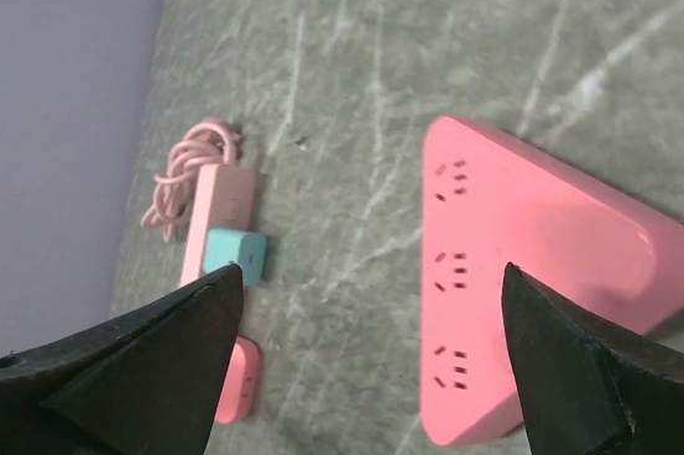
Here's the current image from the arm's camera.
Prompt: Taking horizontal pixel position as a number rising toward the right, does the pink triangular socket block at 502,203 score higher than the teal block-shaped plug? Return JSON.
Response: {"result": "yes"}

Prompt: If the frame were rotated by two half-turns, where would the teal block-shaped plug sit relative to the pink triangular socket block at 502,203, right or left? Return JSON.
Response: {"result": "left"}

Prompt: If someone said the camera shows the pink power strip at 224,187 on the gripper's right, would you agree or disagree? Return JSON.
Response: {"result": "disagree"}

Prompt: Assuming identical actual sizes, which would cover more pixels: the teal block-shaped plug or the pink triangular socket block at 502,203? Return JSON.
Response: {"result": "the pink triangular socket block"}

